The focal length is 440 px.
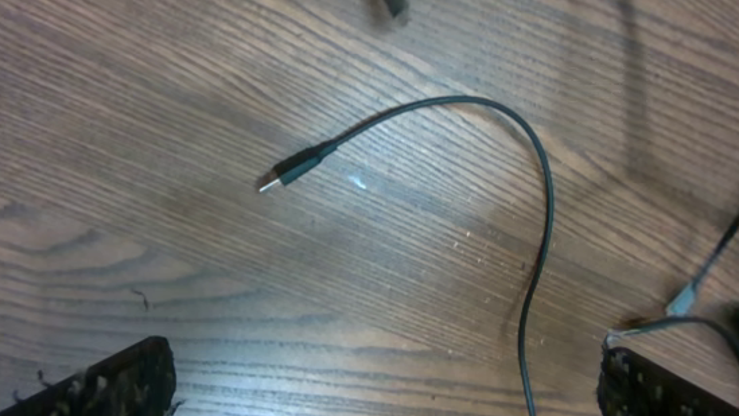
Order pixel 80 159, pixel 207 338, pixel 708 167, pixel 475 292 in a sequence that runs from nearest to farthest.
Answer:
pixel 80 159, pixel 207 338, pixel 475 292, pixel 708 167

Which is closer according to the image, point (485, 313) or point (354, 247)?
point (354, 247)

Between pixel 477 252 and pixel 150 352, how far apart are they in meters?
0.228

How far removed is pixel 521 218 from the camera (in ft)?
0.947

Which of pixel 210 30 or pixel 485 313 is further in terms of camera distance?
pixel 485 313

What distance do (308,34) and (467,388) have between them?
249mm

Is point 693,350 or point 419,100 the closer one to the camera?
point 419,100

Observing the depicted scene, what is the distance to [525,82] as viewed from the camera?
279 millimetres

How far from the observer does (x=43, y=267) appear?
0.243 metres

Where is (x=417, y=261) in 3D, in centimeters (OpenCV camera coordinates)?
(3.1, 3.5, 27.9)

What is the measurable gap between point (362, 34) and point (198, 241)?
154 mm

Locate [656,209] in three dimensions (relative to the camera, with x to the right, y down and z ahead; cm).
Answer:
(21.0, 0.1, 30.7)

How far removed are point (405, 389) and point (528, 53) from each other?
0.769 ft

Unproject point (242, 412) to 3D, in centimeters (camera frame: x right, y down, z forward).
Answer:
(-7.7, 12.6, 27.1)

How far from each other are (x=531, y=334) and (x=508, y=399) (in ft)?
0.161

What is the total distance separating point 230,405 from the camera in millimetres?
269

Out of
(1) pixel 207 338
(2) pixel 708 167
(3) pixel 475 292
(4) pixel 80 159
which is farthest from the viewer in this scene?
(2) pixel 708 167

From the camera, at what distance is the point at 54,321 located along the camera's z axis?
24.7 centimetres

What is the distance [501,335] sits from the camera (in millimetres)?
296

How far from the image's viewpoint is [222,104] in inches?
9.83

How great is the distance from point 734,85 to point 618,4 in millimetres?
114

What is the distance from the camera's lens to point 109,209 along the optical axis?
0.246 meters

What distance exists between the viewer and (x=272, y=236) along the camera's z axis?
0.860 ft
